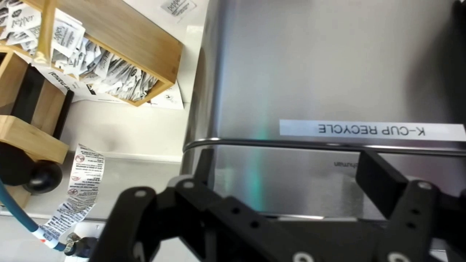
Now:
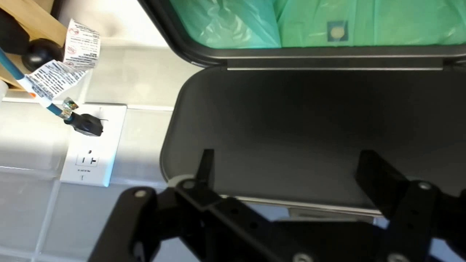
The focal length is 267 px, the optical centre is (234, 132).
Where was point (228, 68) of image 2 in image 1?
hidden
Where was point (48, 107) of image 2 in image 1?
[54, 247]
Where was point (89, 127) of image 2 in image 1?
[88, 253]
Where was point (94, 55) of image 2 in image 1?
[98, 179]
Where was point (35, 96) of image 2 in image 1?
[44, 241]
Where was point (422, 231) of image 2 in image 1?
on the gripper
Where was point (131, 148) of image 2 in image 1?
out of view
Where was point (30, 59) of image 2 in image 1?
[31, 182]
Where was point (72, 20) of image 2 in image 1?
[78, 146]
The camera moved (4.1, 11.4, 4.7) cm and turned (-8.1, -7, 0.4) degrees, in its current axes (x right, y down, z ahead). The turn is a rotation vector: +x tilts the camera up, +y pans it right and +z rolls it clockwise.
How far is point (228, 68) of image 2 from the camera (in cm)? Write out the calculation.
Match in image 1: hidden, so can't triangulate
Depth by eye ≈ 22.4 cm
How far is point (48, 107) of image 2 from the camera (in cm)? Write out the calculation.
Match in image 1: (54, 247)
Lens distortion: small
With the camera's turn undone = (54, 247) rotated by (8.1, 7, -0.4) degrees = (106, 199)
Disparity in y = 199 − 107 = 92 px
Pixels from centre = 199 − 132 = 67 px
Depth = (focal length × move down − pixels from centre × move ahead) / disparity = (267 × 11.4 − 67 × 4.7) / 92 = (3043.8 − 314.9) / 92 = 2728.9 / 92 = 29.7 cm
